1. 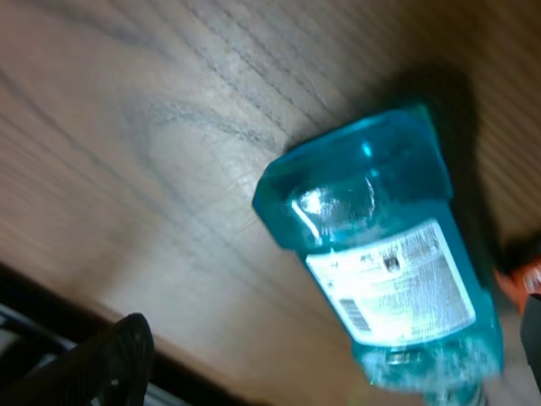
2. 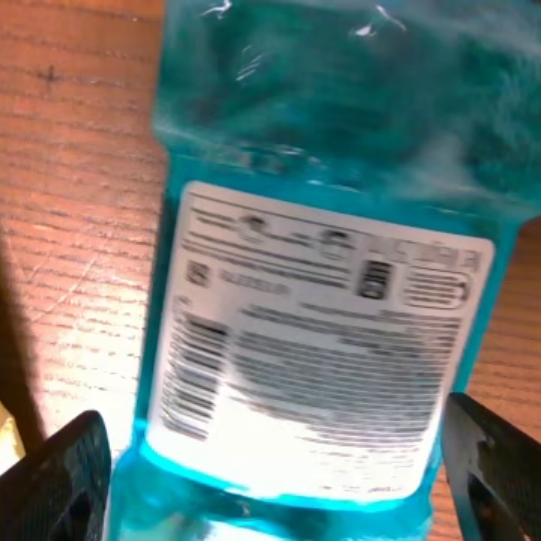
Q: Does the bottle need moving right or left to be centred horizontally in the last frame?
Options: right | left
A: left
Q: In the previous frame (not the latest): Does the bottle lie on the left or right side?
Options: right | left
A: right
